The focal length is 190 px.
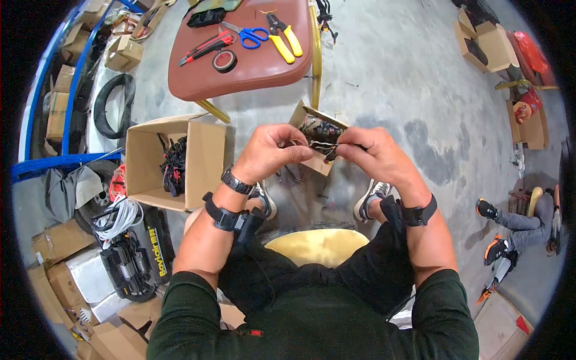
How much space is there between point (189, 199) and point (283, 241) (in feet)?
1.102

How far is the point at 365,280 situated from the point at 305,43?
559 mm

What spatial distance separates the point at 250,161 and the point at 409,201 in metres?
0.257

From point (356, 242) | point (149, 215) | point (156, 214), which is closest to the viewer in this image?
point (356, 242)

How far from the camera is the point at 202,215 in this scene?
11.20 inches

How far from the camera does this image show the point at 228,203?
0.924ft

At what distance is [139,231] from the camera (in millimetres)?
641

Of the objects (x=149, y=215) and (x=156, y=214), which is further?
(x=156, y=214)

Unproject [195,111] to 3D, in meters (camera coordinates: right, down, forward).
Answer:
(-0.507, -0.377, 0.815)

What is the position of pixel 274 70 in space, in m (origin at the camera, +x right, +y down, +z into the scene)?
(-0.038, -0.230, 0.324)

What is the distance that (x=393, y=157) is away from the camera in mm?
236

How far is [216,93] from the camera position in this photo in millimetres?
356

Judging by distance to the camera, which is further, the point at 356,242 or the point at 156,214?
the point at 156,214

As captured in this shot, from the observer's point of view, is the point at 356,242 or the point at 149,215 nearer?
the point at 356,242

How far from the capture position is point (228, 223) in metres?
0.287

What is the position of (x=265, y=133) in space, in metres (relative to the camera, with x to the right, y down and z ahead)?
(-0.040, -0.074, 0.265)

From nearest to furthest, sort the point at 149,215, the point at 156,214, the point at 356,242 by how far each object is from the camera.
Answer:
the point at 356,242
the point at 149,215
the point at 156,214

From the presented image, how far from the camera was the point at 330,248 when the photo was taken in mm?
514

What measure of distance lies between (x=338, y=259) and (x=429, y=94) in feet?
2.990

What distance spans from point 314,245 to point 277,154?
1.161 feet

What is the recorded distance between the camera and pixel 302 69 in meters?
0.339

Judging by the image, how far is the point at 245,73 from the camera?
1.082ft

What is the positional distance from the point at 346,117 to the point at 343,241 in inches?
20.62
